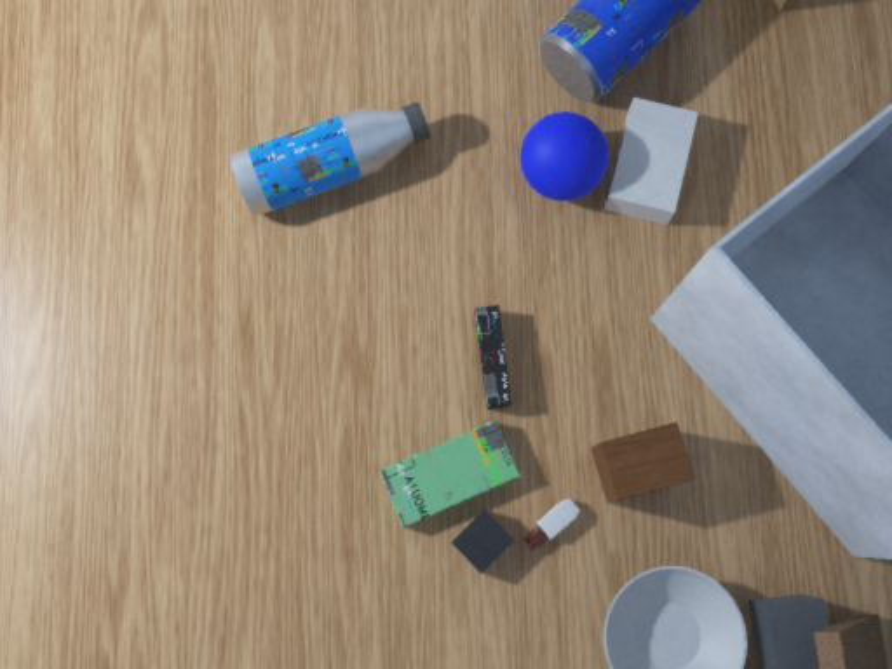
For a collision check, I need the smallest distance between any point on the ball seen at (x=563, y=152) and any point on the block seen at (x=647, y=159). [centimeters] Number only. 0.7
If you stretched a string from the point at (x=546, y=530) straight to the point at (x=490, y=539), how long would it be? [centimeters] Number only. 4.2
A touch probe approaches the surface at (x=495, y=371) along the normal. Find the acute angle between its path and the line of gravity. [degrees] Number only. 0
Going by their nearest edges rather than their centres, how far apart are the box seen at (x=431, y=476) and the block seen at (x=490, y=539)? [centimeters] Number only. 1.1
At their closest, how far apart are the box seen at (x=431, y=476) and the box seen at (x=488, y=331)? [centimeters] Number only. 1.0
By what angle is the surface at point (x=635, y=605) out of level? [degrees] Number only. 39
